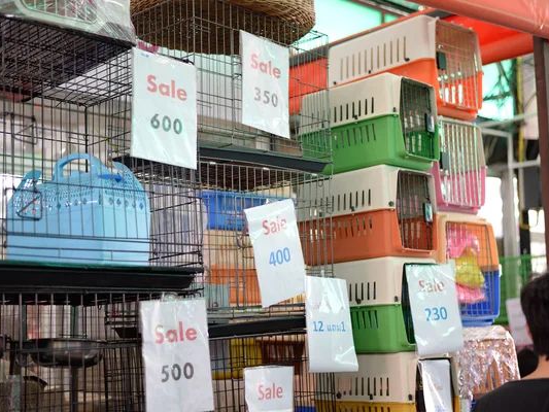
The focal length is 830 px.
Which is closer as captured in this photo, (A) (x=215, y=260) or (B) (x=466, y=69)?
(A) (x=215, y=260)

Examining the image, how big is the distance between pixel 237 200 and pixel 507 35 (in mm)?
1946

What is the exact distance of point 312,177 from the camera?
3117 millimetres

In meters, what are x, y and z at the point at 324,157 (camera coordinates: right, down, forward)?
(0.19, -0.19, 3.14)

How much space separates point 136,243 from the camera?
227 cm

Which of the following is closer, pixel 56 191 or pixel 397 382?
pixel 56 191

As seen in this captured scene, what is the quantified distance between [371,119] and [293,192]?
483 millimetres

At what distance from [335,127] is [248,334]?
3.34ft

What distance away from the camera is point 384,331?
3.06 metres

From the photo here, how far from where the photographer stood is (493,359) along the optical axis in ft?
11.3

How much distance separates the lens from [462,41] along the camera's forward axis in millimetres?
3669

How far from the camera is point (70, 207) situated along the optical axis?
219 cm

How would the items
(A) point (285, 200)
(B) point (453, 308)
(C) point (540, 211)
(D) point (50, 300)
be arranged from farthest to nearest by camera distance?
(C) point (540, 211)
(B) point (453, 308)
(A) point (285, 200)
(D) point (50, 300)

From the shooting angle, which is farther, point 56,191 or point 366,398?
point 366,398

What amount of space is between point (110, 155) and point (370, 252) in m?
1.09

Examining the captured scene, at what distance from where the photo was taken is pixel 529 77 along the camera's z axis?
24.1 ft

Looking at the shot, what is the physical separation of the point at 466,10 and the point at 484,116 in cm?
439

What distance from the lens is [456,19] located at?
162 inches

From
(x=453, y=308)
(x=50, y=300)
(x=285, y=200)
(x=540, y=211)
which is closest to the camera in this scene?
(x=50, y=300)

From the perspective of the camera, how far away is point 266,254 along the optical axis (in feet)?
8.62

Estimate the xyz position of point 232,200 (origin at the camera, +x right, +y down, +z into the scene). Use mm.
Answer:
(-148, -20, 2899)

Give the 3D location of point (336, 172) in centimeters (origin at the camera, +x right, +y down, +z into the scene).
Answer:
(25, -13, 330)

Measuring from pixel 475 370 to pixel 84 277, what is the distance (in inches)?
74.9
